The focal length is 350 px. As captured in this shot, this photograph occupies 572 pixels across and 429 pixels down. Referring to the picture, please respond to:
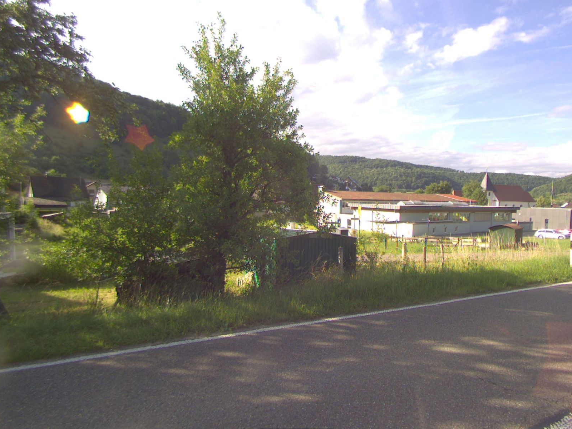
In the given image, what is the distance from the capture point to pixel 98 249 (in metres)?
6.47

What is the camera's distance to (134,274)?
651 cm

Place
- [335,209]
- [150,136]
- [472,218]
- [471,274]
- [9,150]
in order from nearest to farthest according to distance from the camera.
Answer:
1. [150,136]
2. [471,274]
3. [9,150]
4. [472,218]
5. [335,209]

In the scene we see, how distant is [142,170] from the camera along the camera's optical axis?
6.87 metres

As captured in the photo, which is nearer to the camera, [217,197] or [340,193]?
[217,197]

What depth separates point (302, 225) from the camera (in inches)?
328

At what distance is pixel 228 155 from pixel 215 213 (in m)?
1.42

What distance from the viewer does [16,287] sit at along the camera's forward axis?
12.0m

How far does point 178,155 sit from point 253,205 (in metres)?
1.90

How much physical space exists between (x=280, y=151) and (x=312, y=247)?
3105 millimetres

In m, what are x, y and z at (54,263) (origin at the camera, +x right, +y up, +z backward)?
(-8.26, -1.68, -12.94)

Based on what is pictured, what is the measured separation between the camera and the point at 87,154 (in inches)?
233

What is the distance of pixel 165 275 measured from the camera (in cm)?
801

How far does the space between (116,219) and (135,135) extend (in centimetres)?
157

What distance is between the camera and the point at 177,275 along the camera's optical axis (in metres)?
7.17

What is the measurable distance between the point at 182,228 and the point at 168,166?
60.8 inches

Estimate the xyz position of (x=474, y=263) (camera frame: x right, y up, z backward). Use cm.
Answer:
(490, -123, -894)

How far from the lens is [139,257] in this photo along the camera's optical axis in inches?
273

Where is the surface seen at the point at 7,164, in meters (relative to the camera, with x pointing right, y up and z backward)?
(-7.25, 1.25, -9.51)

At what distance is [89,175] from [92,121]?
2.62m

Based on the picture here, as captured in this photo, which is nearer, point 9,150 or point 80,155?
point 80,155

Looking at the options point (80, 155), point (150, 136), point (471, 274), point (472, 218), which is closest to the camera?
point (80, 155)

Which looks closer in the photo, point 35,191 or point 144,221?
point 144,221
